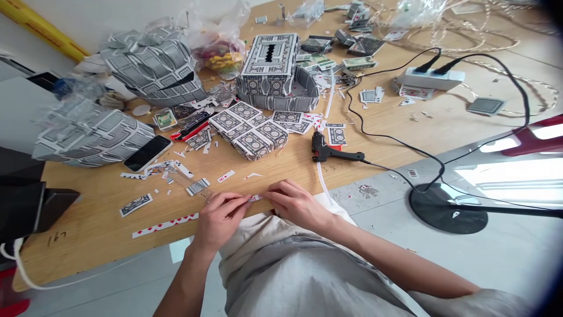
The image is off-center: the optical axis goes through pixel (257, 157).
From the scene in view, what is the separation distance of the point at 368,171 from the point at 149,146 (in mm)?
652

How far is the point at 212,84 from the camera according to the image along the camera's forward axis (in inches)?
20.51

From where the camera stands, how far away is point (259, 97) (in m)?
0.384

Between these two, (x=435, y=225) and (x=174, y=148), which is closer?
(x=174, y=148)

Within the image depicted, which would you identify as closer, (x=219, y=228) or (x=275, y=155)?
(x=219, y=228)

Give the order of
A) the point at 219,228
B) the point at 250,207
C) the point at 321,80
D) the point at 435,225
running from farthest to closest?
the point at 435,225 > the point at 321,80 > the point at 250,207 > the point at 219,228

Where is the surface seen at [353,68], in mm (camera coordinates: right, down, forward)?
(312, -383, 447)

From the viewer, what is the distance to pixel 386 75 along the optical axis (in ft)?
1.401

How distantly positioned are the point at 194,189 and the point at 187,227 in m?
0.112

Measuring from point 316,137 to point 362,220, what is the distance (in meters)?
1.005

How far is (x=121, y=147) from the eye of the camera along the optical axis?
0.380 meters

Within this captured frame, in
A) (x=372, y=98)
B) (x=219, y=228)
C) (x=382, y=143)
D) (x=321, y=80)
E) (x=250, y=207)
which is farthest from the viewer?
(x=321, y=80)

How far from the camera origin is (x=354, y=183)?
99.7 centimetres

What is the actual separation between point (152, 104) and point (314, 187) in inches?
24.27

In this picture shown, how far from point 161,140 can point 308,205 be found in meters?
0.510

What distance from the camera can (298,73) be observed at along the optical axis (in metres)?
0.428

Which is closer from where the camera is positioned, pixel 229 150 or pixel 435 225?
pixel 229 150

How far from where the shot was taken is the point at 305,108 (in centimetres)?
38.4

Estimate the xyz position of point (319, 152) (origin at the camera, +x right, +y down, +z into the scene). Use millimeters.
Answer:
(146, -15, 324)

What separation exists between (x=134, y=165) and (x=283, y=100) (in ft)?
1.819

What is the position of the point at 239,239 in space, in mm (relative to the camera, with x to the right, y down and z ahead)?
(-50, 309, 394)

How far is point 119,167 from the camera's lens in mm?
413

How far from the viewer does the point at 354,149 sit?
34.5cm
